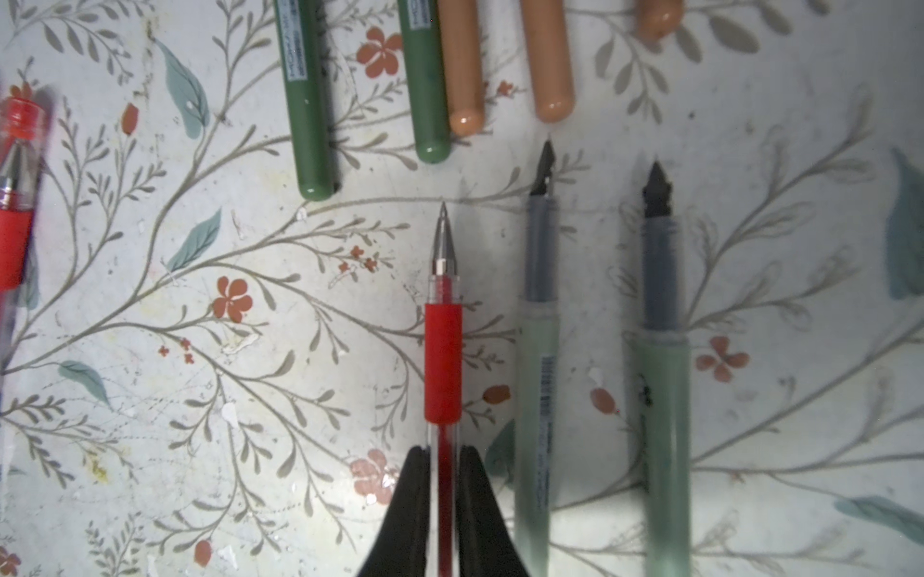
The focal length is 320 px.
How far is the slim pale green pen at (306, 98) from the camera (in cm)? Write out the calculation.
True size ≈ 1.1 cm
Edge pixels: (286, 101), (324, 97)
Size in the image = √((324 − 286)² + (101 − 97)²) = 38 px
Distance from the camera = focal length × true size ÷ size in the image = 320 × 1.1 ÷ 38 = 9.3 cm
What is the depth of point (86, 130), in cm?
11.6
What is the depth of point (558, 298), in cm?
9.6
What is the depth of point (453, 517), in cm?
6.8
